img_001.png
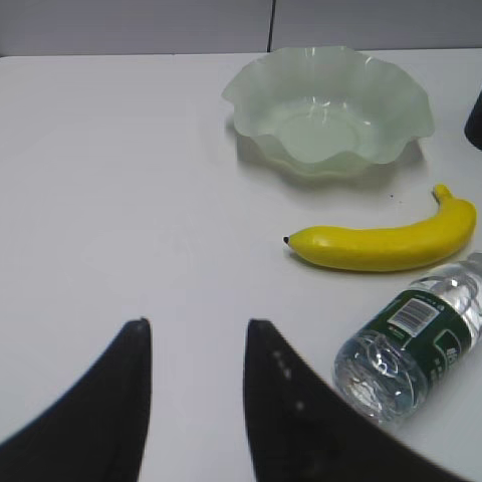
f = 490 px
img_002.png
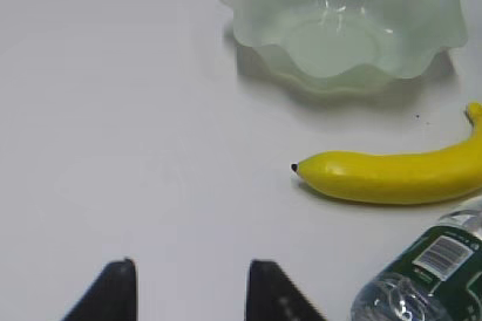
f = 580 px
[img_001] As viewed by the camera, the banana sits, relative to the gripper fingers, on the right.
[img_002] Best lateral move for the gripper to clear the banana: left.
